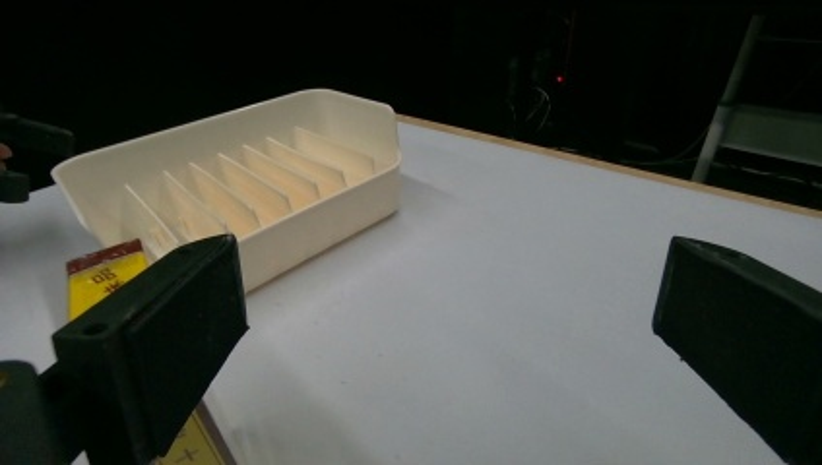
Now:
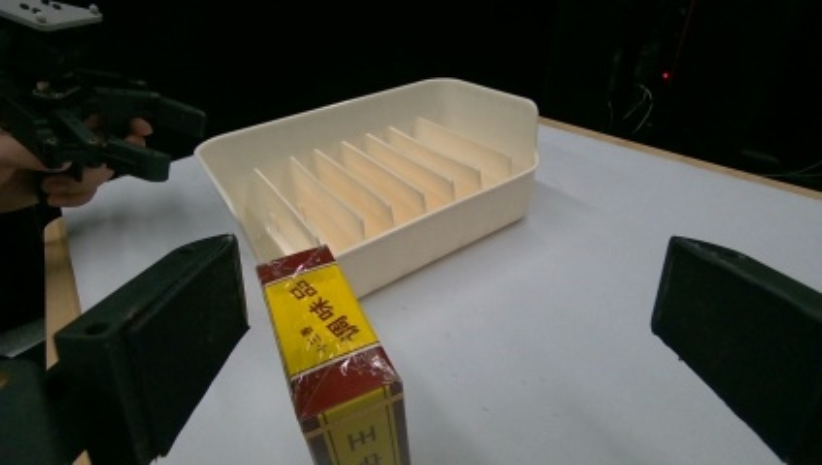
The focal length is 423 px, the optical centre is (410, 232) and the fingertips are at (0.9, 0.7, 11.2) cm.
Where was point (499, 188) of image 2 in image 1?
[361, 187]
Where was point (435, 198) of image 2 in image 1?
[300, 200]
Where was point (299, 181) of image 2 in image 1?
[175, 194]
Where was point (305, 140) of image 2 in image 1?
[178, 154]
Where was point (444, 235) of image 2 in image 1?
[313, 234]
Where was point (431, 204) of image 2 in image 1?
[296, 206]
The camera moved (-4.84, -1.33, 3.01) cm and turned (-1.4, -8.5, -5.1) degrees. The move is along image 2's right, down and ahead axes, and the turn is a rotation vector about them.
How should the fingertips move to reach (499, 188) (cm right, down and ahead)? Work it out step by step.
Same point in image 1: (361, 187)
Lens distortion: small
Corrected for the turn = (361, 187) rotated by (1.4, 8.5, 5.1) degrees = (428, 175)
Disparity in x = 428 - 499 = -71 px
Pixels from centre = 428 - 410 = 18 px
Depth = (focal length * move right - pixels from centre * move ahead) / disparity = (423 * (-4.84) - 18 * 3.01) / (-71) = (-2047.32 - 54.18) / (-71) = -2101.5 / (-71) = 29.6 cm
Right of the camera = (x - centre x) * depth / focal length = (499 - 410) * 29.6 / 423 = 6.2 cm
Down from the camera = (y - centre y) * depth / focal length = (188 - 232) * 29.6 / 423 = -3.1 cm
From the fingertips = (right, down, depth) - fingertips = (6.2, -3.1, 29.6) - (0.9, 0.7, 11.2) = (5.3, -3.8, 18.4) cm
If I closed now, would that point be between the fingertips? no
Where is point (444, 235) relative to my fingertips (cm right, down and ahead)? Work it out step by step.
Same point in image 1: (313, 234)
Lens distortion: small
Corrected for the turn = (313, 234) rotated by (1.4, 8.5, 5.1) degrees = (378, 218)
Disparity in x = 378 - 444 = -66 px
Pixels from centre = 378 - 410 = -32 px
Depth = (focal length * move right - pixels from centre * move ahead) / disparity = (423 * (-4.84) - (-32) * 3.01) / (-66) = (-2047.32 - (-96.32)) / (-66) = -1951 / (-66) = 29.6 cm
Right of the camera = (x - centre x) * depth / focal length = (444 - 410) * 29.6 / 423 = 2.4 cm
Down from the camera = (y - centre y) * depth / focal length = (235 - 232) * 29.6 / 423 = 0.2 cm
From the fingertips = (right, down, depth) - fingertips = (2.4, 0.2, 29.6) - (0.9, 0.7, 11.2) = (1.5, -0.5, 18.4) cm
If I closed now, would that point be between the fingertips? no
